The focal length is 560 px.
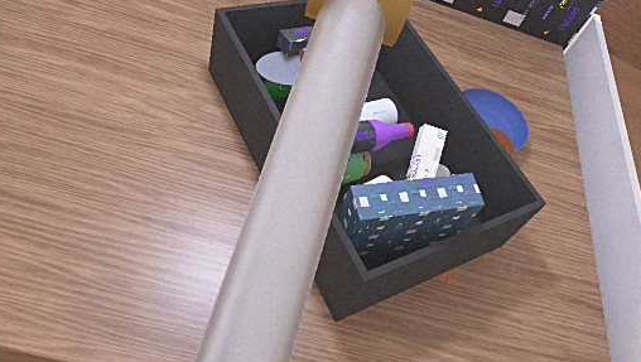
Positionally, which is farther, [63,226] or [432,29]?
[432,29]

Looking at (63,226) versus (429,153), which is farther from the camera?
(429,153)

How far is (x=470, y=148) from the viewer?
43.87 inches

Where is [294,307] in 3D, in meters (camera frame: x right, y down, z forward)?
(-0.012, 0.061, 0.277)

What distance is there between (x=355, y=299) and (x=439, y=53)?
0.79 metres

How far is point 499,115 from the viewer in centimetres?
132.3

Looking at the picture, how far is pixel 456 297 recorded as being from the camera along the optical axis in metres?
1.04

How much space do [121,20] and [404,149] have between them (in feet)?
2.21

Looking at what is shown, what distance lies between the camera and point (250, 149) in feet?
3.62

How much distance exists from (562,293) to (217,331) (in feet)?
3.28

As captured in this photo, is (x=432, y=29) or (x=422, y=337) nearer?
(x=422, y=337)

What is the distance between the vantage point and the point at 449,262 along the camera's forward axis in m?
1.01

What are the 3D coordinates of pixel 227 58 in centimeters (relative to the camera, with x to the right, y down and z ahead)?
(-17.8, -23.7, 108.1)

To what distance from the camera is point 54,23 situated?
3.861ft

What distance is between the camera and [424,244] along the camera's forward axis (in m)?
0.97

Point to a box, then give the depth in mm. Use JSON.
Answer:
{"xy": [408, 213], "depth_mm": 842}

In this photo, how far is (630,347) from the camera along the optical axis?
3.385ft

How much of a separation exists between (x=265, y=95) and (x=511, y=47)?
0.87 meters
